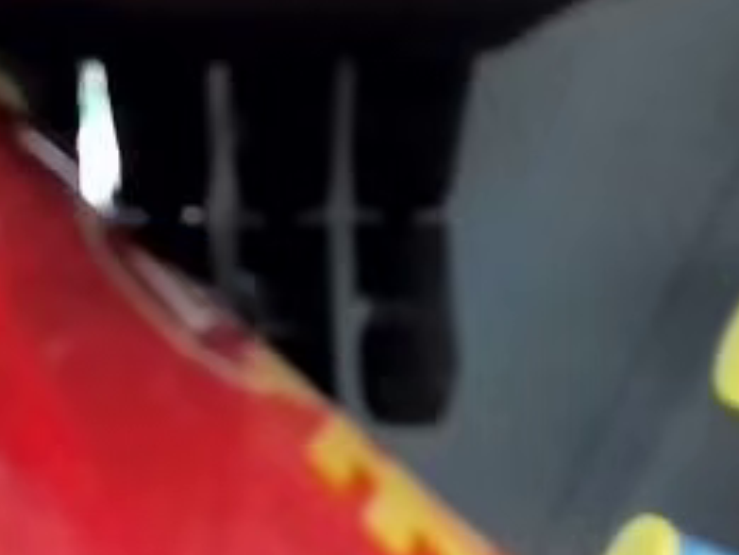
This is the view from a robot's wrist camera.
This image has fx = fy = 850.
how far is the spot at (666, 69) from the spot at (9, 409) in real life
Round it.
50 cm
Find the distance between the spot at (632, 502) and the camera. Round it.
55 cm
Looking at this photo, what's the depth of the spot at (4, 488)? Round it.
8 cm
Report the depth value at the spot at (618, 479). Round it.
55 cm
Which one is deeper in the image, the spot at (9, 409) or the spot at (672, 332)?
The spot at (672, 332)
